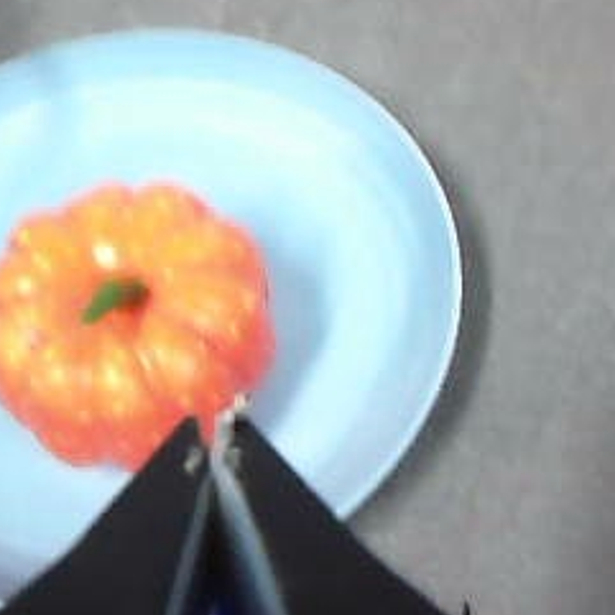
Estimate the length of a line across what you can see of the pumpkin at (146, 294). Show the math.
Real size ≈ 7.4 cm
Opposite edges: (24, 424), (220, 217)
Size in pixels = √((220 - 24)² + (424 - 217)²) = 285 px
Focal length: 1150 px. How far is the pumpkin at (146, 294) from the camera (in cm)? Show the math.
Distance = focal length · real size / size in pixels = 1150 · 7.4 / 285 = 29.9 cm
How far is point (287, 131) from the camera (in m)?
0.38
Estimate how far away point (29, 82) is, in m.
0.39
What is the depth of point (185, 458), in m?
0.11
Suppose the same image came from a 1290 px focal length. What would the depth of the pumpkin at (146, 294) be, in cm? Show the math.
Distance = focal length · real size / size in pixels = 1290 · 7.4 / 285 = 33.5 cm
